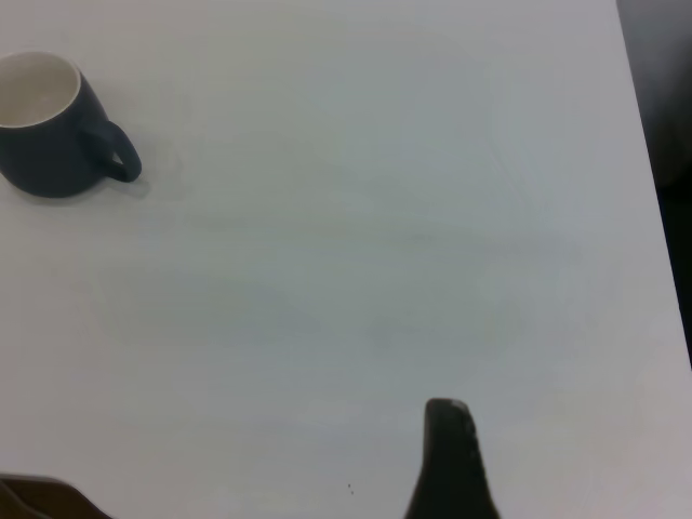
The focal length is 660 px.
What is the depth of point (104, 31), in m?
0.654
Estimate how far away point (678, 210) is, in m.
0.850
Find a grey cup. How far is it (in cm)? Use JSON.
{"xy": [49, 129], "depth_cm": 48.9}
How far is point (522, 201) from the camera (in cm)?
56.4
